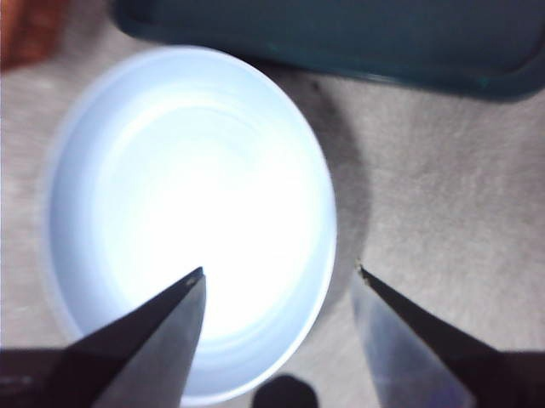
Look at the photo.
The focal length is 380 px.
The straight-line distance between the gripper tips and the dark tray seen at (473, 47) is 0.152 meters.
